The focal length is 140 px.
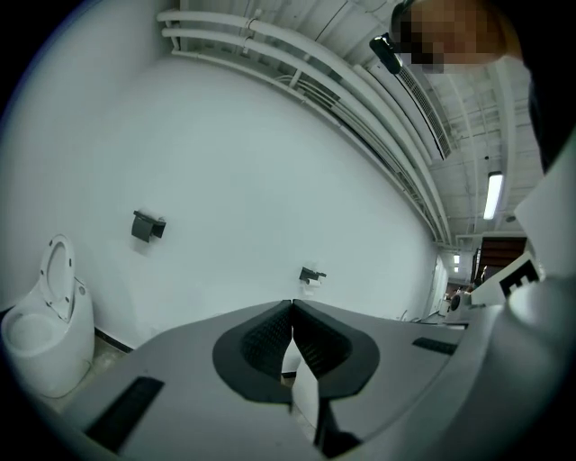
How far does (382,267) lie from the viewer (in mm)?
1420

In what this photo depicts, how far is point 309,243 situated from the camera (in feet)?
3.325

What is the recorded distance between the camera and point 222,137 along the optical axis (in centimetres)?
76.1

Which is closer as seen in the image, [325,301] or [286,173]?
[286,173]

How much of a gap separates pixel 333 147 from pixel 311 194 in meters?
0.588

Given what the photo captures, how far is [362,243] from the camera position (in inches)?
49.57

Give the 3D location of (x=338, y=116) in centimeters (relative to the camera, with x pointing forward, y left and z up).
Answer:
(110.5, -50.9, 118.6)

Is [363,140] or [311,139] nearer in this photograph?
[311,139]

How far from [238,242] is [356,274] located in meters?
1.125

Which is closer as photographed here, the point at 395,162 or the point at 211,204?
the point at 211,204

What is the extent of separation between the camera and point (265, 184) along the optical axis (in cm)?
88.3

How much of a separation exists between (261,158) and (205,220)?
0.552m

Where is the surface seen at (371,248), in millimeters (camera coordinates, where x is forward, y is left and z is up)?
(1321, -876, -186)

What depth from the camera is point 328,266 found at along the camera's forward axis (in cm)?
108.4

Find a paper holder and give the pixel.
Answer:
[147, 225]

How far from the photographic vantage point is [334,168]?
3.713 feet

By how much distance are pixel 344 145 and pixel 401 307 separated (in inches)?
104.34

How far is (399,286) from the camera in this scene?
1654 mm
